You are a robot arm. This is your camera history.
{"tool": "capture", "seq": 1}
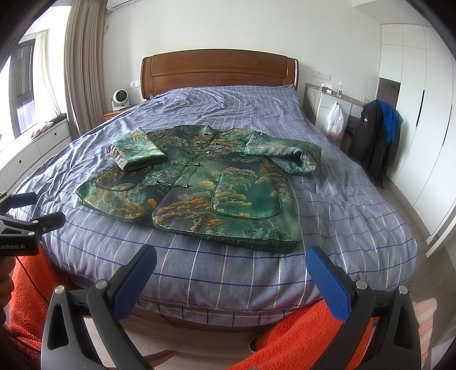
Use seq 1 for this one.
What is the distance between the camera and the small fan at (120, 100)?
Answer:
1.622 m
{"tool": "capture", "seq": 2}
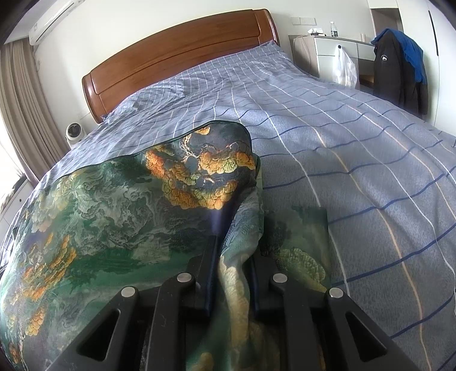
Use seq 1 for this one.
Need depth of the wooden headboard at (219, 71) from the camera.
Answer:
1.659 m
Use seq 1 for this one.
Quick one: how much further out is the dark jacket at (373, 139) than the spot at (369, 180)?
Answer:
0.837 m
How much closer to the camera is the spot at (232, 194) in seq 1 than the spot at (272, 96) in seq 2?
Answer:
0.067 m
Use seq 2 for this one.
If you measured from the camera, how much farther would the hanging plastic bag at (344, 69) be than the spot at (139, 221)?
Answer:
0.915 m
